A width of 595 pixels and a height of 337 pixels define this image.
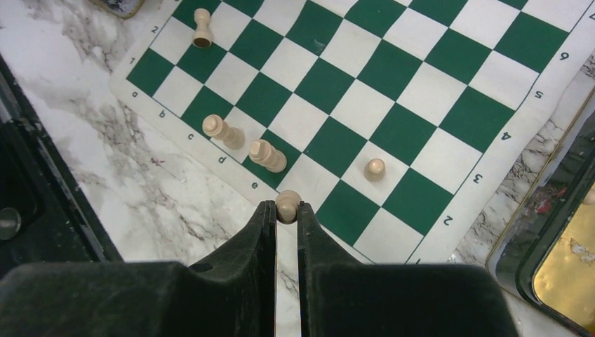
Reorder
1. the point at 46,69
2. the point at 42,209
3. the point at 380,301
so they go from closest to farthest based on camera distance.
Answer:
the point at 380,301, the point at 42,209, the point at 46,69

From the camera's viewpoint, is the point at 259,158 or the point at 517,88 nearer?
the point at 259,158

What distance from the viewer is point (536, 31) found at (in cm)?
22.5

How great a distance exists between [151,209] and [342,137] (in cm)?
17.6

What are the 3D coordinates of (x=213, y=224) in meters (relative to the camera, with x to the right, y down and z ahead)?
(-0.071, 0.045, 0.254)

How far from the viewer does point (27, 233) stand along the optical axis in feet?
0.942

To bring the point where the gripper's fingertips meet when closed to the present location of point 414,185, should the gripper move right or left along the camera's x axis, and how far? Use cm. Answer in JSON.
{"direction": "right", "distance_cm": 9.1}

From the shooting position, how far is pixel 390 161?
0.232m

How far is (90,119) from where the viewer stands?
0.293m

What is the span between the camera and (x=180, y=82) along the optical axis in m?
0.277

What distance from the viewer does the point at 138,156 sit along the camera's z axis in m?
0.277

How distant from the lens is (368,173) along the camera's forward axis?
0.229 metres

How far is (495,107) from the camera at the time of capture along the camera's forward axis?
222 millimetres

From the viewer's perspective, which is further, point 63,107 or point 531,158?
point 63,107

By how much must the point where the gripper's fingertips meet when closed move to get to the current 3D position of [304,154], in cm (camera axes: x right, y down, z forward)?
(0.9, -3.2, 9.6)

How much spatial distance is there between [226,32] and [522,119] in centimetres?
25.0

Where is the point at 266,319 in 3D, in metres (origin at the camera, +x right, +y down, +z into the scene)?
(-0.011, 0.051, 0.103)

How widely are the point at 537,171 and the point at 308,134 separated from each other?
0.551 ft

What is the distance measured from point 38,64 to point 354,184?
34.8 centimetres

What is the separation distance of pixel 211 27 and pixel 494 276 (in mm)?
301

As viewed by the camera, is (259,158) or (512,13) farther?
(512,13)

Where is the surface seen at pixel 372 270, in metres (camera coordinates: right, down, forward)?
(0.008, 0.011, 0.034)

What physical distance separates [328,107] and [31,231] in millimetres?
302

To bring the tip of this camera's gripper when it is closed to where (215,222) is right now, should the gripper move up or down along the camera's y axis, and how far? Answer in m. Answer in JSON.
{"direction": "down", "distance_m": 0.025}

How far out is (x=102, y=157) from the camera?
0.284 m

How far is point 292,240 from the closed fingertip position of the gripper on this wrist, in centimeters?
9.7

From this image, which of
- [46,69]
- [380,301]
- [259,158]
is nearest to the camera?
[380,301]
